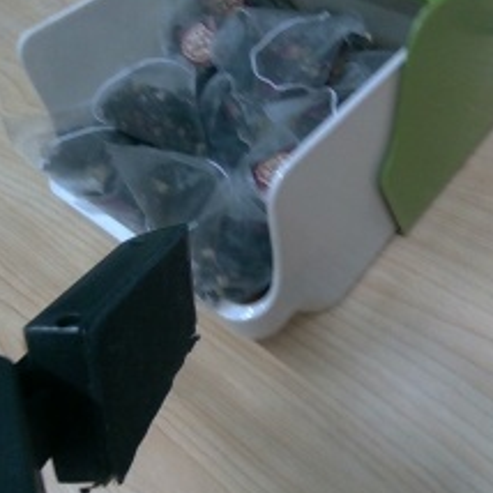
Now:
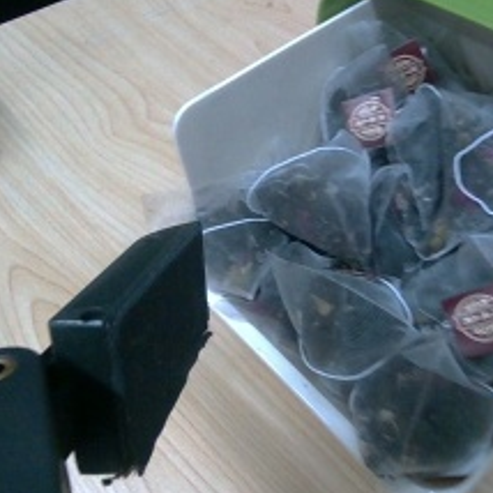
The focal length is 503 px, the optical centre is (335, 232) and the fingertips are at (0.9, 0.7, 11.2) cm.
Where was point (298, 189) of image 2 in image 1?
[132, 95]
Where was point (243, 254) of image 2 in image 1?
[94, 157]
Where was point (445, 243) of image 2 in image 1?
[259, 127]
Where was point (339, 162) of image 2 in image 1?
[165, 71]
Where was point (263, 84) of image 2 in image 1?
[102, 20]
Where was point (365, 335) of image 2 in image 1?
[193, 201]
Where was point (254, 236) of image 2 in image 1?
[105, 142]
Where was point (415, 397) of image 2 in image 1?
[228, 235]
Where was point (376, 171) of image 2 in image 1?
[205, 82]
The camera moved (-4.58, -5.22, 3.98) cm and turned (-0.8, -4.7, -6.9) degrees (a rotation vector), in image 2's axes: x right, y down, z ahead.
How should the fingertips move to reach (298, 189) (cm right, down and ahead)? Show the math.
Match in image 1: (132, 95)
Lens distortion: small
Without the rotation = (132, 95) rotated by (0.8, 4.7, 6.9) degrees = (195, 71)
Parallax in y = 71 - 189 = -118 px
Pixels from centre = 71 - 232 = -161 px
Depth = (focal length · move down - pixels from centre · move ahead) / parallax = (503 · (-5.22) - (-161) · 3.98) / (-118) = (-2625.66 - (-640.78)) / (-118) = -1984.88 / (-118) = 16.8 cm
Right of the camera = (x - centre x) · depth / focal length = (298 - 335) · 16.8 / 503 = -1.2 cm
Down from the camera = (y - centre y) · depth / focal length = (189 - 232) · 16.8 / 503 = -1.4 cm
Offset = (right, down, depth) - fingertips = (-1.2, -1.4, 16.8) - (0.9, 0.7, 11.2) = (-2.1, -2.1, 5.6) cm
If I closed now, would that point be between the fingertips? no
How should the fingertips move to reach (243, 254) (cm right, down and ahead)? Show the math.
Match in image 1: (94, 157)
Lens distortion: small
Without the rotation = (94, 157) rotated by (0.8, 4.7, 6.9) degrees = (153, 127)
Parallax in y = 127 - 254 = -127 px
Pixels from centre = 127 - 232 = -105 px
Depth = (focal length · move down - pixels from centre · move ahead) / parallax = (503 · (-5.22) - (-105) · 3.98) / (-127) = (-2625.66 - (-417.9)) / (-127) = -2207.76 / (-127) = 17.4 cm
Right of the camera = (x - centre x) · depth / focal length = (243 - 335) · 17.4 / 503 = -3.2 cm
Down from the camera = (y - centre y) · depth / focal length = (254 - 232) · 17.4 / 503 = 0.8 cm
Offset = (right, down, depth) - fingertips = (-3.2, 0.8, 17.4) - (0.9, 0.7, 11.2) = (-4.1, 0.1, 6.2) cm
If I closed now, would that point be between the fingertips? no
